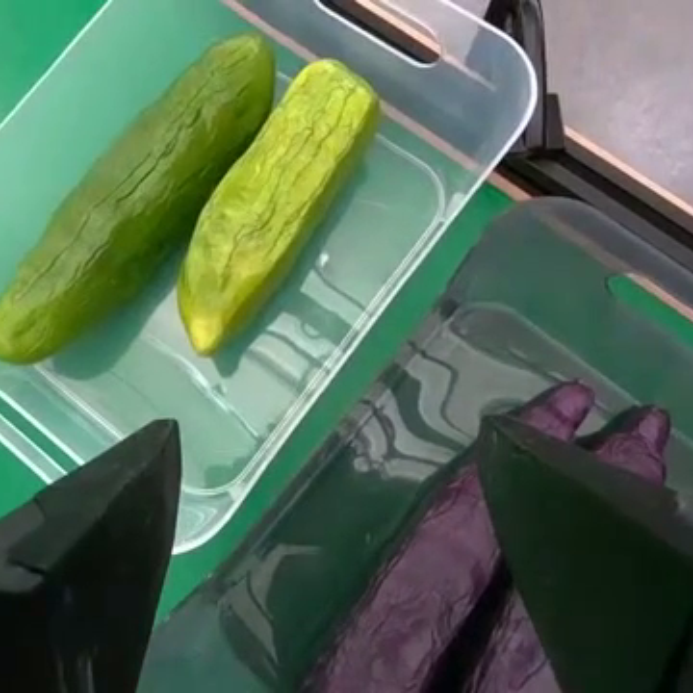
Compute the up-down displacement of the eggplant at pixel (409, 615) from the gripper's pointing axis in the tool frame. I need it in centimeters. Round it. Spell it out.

Down nine centimetres.

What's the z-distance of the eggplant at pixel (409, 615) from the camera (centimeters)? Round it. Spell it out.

Twenty centimetres.

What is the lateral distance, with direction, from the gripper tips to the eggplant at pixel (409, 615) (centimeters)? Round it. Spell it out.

Right four centimetres.

